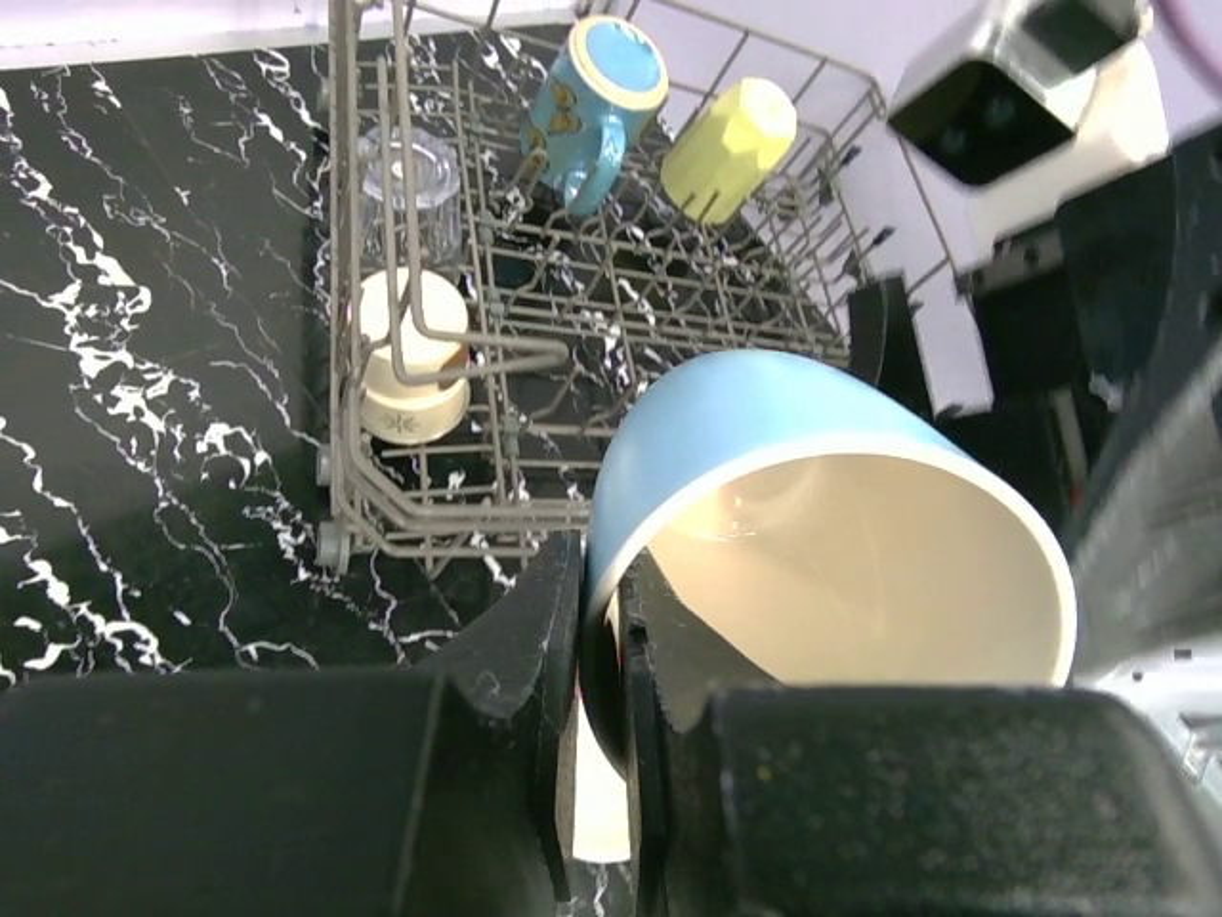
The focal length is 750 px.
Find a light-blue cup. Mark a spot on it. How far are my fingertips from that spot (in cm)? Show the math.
Where the fingertips would meet: at (603, 562), depth ≈ 14.9 cm
Light-blue cup: at (604, 90), depth ≈ 54.2 cm
Forward = object depth − fingertip depth = 54.2 − 14.9 = 39.3 cm
Right of the fingertips ≈ -0.5 cm
Down from the fingertips ≈ -29.3 cm
Distance = √(forward² + right² + down²) = √(39.3² + (-0.5)² + (-29.3)²) = 49.0 cm
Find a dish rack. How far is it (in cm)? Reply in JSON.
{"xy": [592, 304], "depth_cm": 64.1}
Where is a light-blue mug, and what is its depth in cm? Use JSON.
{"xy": [812, 520], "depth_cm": 18.9}
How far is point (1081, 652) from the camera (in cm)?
13.2
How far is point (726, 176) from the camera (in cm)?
64.8
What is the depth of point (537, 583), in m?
0.12
